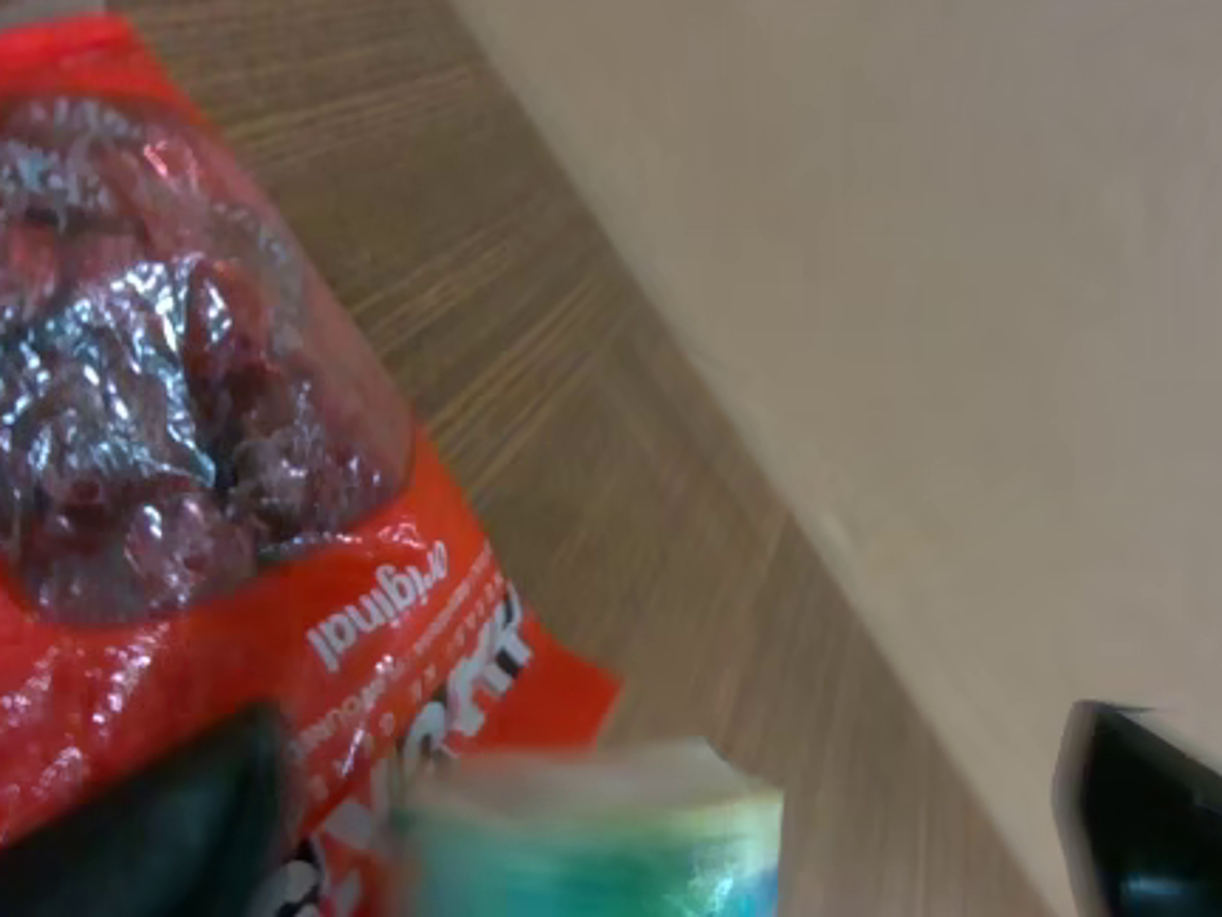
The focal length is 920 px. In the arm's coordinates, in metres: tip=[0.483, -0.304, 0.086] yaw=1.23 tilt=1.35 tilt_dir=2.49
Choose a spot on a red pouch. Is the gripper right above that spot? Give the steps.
Red pouch: pixel (131, 530)
Going straight down, the gripper lands at: (174, 892)
Gap right in the picture ≈ -0.037 m
Gap up in the picture ≈ 0.033 m
Picture right, in the arm's axes = (cos(yaw), sin(yaw)) = (cos(1.23), sin(1.23)) = (0.334, 0.942)
Picture up, in the arm's axes = (-sin(yaw), cos(yaw)) = (-0.942, 0.334)
Move = gap right × picture right + gap up × picture up = -0.037 × (0.334, 0.942) + 0.033 × (-0.942, 0.334) = (-0.043, -0.024) m
Goal = tip + move = (0.483, -0.304) + (-0.043, -0.024) = (0.440, -0.328) m
Length of the move = √((-0.043)² + (-0.024)²) = 0.049 m
Lined up (within 0.02 m)? 0.049 ≥ 0.02, so no
